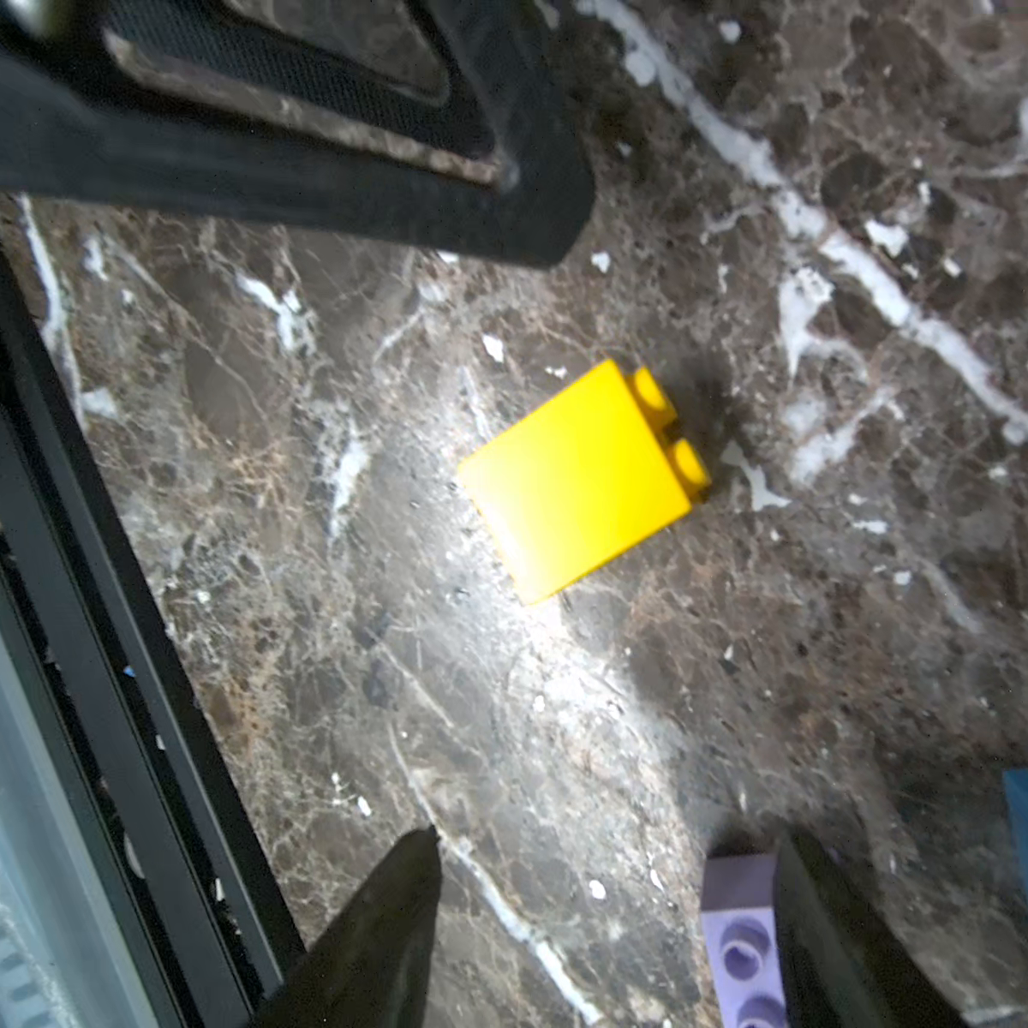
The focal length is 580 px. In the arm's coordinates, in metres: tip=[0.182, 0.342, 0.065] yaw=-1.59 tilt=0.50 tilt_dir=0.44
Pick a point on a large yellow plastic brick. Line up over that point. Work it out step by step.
Large yellow plastic brick: at (582, 480)
Spot straight below the gripper: (648, 736)
Offset right in the image ~ -0.008 m
Offset up in the image ~ 0.059 m
Image right, in the arm's axes = (cos(yaw), sin(yaw)) = (cos(-1.59), sin(-1.59)) = (-0.019, -1.000)
Image up, in the arm's axes = (-sin(yaw), cos(yaw)) = (1.000, -0.019)
Move = offset right * image right + offset up * image up = -0.008 * (-0.019, -1.000) + 0.059 * (1.000, -0.019) = (0.059, 0.007) m
Goal = tip + move = (0.182, 0.342) + (0.059, 0.007) = (0.241, 0.349) m
Length of the move = sqrt(0.059**2 + 0.007**2) = 0.059 m
Lined up before the move (within 0.02 m)? 0.059 >= 0.02, so no
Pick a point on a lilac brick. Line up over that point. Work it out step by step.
Lilac brick: at (737, 890)
Spot straight below the gripper: (648, 736)
Offset right in the image ~ 0.023 m
Offset up in the image ~ -0.028 m
Image right, in the arm's axes = (cos(yaw), sin(yaw)) = (cos(-1.59), sin(-1.59)) = (-0.019, -1.000)
Image up, in the arm's axes = (-sin(yaw), cos(yaw)) = (1.000, -0.019)
Move = offset right * image right + offset up * image up = 0.023 * (-0.019, -1.000) + (-0.028) * (1.000, -0.019) = (-0.028, -0.022) m
Goal = tip + move = (0.182, 0.342) + (-0.028, -0.022) = (0.154, 0.320) m
Length of the move = sqrt((-0.028)**2 + (-0.022)**2) = 0.036 m
Lined up before the move (within 0.02 m)? 0.036 >= 0.02, so no
